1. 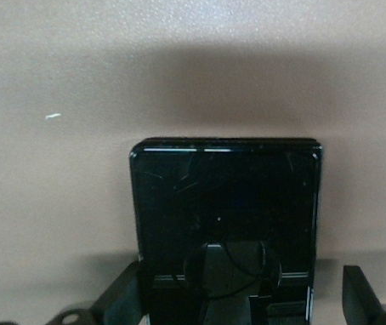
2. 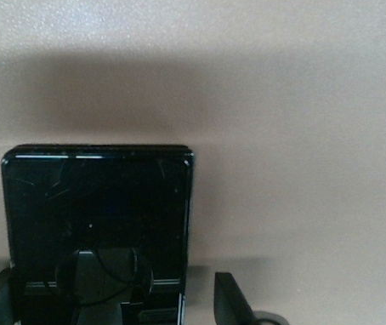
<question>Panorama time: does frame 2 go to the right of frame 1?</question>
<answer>yes</answer>
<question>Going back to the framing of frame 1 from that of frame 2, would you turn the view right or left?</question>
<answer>left</answer>
